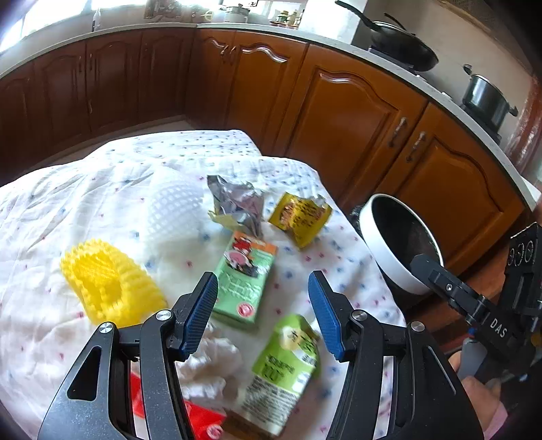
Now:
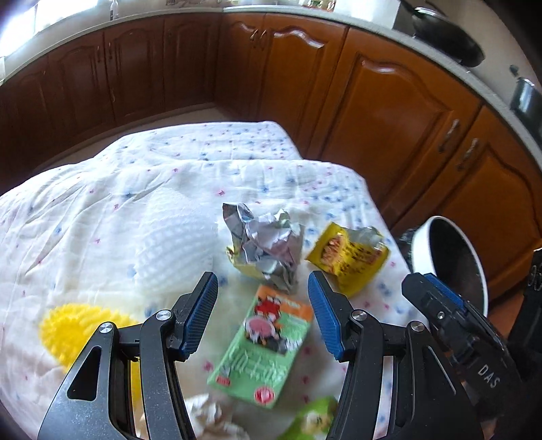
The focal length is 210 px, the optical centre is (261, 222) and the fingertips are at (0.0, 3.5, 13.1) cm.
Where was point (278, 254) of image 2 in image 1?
[247, 207]
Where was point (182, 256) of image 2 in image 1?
[178, 216]
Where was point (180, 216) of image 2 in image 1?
[179, 185]
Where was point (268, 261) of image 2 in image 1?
[240, 213]
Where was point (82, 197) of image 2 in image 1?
[85, 184]
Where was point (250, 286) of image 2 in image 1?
[227, 238]
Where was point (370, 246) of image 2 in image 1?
[315, 204]
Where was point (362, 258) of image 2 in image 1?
[309, 212]
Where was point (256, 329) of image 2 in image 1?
[234, 259]
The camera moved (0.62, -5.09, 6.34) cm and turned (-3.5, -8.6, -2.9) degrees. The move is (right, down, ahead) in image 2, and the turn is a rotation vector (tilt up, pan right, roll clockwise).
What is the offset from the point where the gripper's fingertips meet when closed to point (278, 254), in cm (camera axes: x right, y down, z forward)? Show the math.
Match in image 1: (247, 207)
Lens distortion: small
Without the rotation = (247, 207) rotated by (3.5, 8.6, 2.9) degrees = (280, 194)
Shift in y = 194 - 254 = -60 px
Pixels from centre = 194 - 222 = -28 px
Depth = (focal length * move down - pixels from centre * move ahead) / shift = (210 * (-5.09) - (-28) * 6.34) / (-60) = (-1068.9 - (-177.52)) / (-60) = -891.38 / (-60) = 14.9 cm
Right of the camera = (x - centre x) * depth / focal length = (278 - 261) * 14.9 / 210 = 1.2 cm
Down from the camera = (y - centre y) * depth / focal length = (254 - 222) * 14.9 / 210 = 2.3 cm
Offset = (right, down, depth) - fingertips = (1.2, 2.3, 14.9) - (0.0, 3.5, 13.1) = (1.2, -1.2, 1.8) cm
Between the fingers? no
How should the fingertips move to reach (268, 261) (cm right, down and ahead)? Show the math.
Match in image 1: (240, 213)
Lens distortion: small
Without the rotation = (240, 213) rotated by (3.5, 8.6, 2.9) degrees = (272, 200)
Shift in y = 200 - 261 = -61 px
Pixels from centre = 200 - 222 = -22 px
Depth = (focal length * move down - pixels from centre * move ahead) / shift = (210 * (-5.09) - (-22) * 6.34) / (-61) = (-1068.9 - (-139.48)) / (-61) = -929.42 / (-61) = 15.2 cm
Right of the camera = (x - centre x) * depth / focal length = (268 - 261) * 15.2 / 210 = 0.5 cm
Down from the camera = (y - centre y) * depth / focal length = (261 - 222) * 15.2 / 210 = 2.8 cm
Offset = (right, down, depth) - fingertips = (0.5, 2.8, 15.2) - (0.0, 3.5, 13.1) = (0.5, -0.7, 2.1) cm
Between the fingers? no
